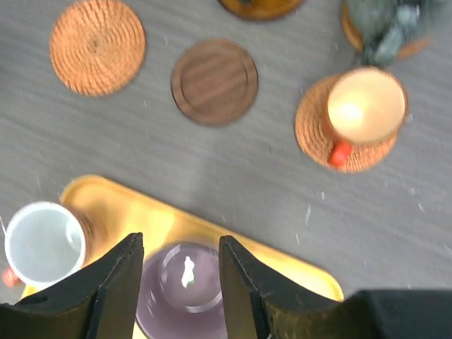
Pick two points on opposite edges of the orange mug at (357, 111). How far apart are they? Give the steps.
Physical size ≈ 6.2 cm
Edges: (339, 79), (376, 144)
Size in the image = √((376 - 339)² + (144 - 79)²) = 75 px
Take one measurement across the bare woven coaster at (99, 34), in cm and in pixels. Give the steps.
Physical size ≈ 10.6 cm
Edges: (49, 48), (145, 48)
Size in the image = 145 - 49 = 96 px
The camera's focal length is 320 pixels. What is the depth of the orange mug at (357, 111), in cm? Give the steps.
Depth = focal length · physical size / size in the image = 320 · 6.2 / 75 = 26.5 cm
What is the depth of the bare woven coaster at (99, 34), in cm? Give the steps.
Depth = focal length · physical size / size in the image = 320 · 10.6 / 96 = 35.3 cm
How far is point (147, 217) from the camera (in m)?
0.341
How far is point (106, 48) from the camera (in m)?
0.344
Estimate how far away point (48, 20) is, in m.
0.355
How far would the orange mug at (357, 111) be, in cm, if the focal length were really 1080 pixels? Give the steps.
Depth = focal length · physical size / size in the image = 1080 · 6.2 / 75 = 89.3 cm
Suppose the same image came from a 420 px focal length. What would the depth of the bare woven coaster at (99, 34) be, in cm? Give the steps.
Depth = focal length · physical size / size in the image = 420 · 10.6 / 96 = 46.4 cm
